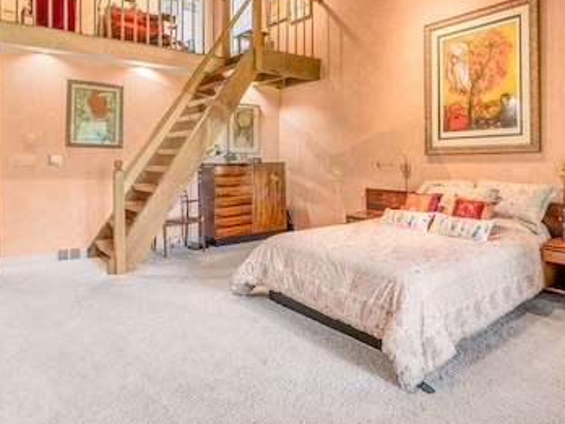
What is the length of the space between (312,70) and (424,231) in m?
3.19

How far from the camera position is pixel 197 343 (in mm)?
3160

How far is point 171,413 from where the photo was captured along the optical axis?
2.36 metres

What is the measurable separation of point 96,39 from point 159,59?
2.66 feet

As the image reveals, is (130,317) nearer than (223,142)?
Yes

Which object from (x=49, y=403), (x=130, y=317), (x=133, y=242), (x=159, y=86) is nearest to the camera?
(x=49, y=403)

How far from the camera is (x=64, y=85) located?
5296mm

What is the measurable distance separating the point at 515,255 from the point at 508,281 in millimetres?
241

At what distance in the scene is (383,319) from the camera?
276cm

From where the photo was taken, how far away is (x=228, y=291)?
424 centimetres

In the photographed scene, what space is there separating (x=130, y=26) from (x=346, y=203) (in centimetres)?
384

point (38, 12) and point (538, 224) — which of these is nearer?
point (538, 224)

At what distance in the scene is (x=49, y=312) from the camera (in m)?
3.76

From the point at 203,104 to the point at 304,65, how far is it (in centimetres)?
153

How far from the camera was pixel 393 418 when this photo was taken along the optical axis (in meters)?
2.29

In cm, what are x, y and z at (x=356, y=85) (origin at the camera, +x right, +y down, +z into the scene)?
(99, -170, 577)

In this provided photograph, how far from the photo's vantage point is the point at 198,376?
8.93ft

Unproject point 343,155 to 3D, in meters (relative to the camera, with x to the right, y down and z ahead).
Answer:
(0.84, -0.81, 6.09)

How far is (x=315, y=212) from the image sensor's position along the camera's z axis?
21.7 ft

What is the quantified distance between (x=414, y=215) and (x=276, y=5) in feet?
14.6

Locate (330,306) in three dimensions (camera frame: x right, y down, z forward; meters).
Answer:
(0.33, 0.63, 3.16)

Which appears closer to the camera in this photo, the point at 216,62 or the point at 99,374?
the point at 99,374

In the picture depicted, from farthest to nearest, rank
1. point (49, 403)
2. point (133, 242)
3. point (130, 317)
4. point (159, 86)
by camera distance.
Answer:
point (159, 86) > point (133, 242) > point (130, 317) > point (49, 403)
